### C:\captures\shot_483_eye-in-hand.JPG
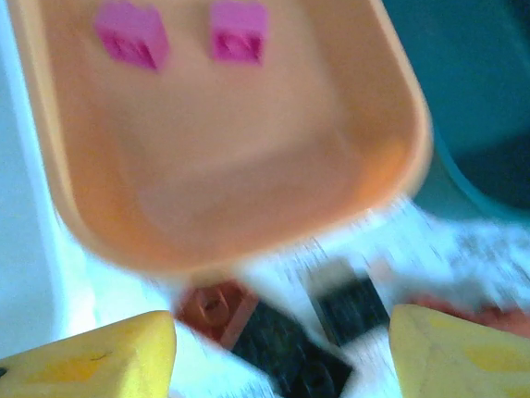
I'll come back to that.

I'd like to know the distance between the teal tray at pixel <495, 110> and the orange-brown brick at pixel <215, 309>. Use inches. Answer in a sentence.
Measured point to point, the teal tray at pixel <495, 110> and the orange-brown brick at pixel <215, 309> are 9.1 inches apart.

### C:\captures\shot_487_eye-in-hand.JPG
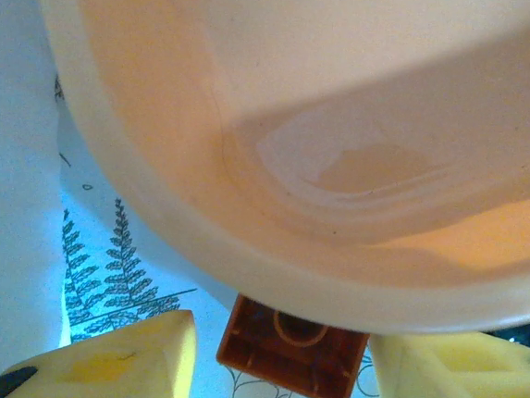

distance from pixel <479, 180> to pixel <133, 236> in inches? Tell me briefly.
Straight-line distance, pixel <479, 180> to pixel <133, 236>: 4.1 inches.

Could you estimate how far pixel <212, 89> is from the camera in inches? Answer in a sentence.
The depth of pixel <212, 89> is 4.3 inches.

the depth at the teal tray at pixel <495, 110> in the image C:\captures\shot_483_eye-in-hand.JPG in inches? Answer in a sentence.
The teal tray at pixel <495, 110> in the image C:\captures\shot_483_eye-in-hand.JPG appears at a camera distance of 9.7 inches.

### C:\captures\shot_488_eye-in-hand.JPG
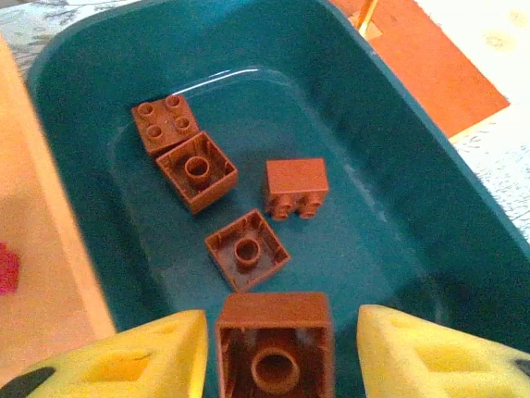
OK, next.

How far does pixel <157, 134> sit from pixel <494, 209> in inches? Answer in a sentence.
As the crow flies, pixel <494, 209> to pixel <157, 134> is 6.9 inches.

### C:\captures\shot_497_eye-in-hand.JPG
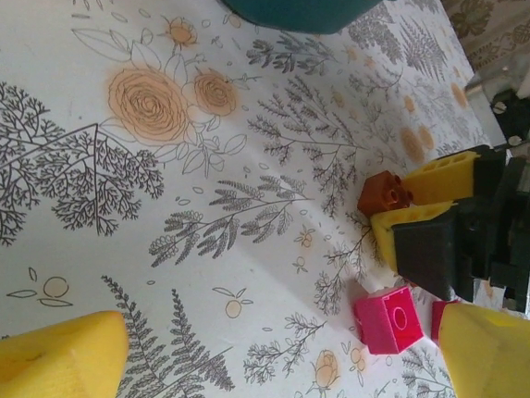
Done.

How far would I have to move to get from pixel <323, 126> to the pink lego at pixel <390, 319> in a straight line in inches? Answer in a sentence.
A string stretched from pixel <323, 126> to the pink lego at pixel <390, 319> would measure 5.3 inches.

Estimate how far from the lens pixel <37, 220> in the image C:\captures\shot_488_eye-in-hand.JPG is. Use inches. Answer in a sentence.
The distance between the camera and pixel <37, 220> in the image C:\captures\shot_488_eye-in-hand.JPG comes out to 7.7 inches.

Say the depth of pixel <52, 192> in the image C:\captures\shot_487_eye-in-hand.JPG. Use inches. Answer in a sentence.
Measured from the camera, pixel <52, 192> in the image C:\captures\shot_487_eye-in-hand.JPG is 4.6 inches away.

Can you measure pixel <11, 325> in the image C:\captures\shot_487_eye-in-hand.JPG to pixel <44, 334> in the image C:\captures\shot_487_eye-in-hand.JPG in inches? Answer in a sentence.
The distance separating pixel <11, 325> in the image C:\captures\shot_487_eye-in-hand.JPG and pixel <44, 334> in the image C:\captures\shot_487_eye-in-hand.JPG is roughly 0.4 inches.

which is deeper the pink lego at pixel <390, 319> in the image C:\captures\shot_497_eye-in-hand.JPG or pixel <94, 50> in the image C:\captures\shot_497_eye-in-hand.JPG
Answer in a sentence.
Comparing how far the pink lego at pixel <390, 319> in the image C:\captures\shot_497_eye-in-hand.JPG and pixel <94, 50> in the image C:\captures\shot_497_eye-in-hand.JPG are from the camera, the farther is the pink lego at pixel <390, 319> in the image C:\captures\shot_497_eye-in-hand.JPG.

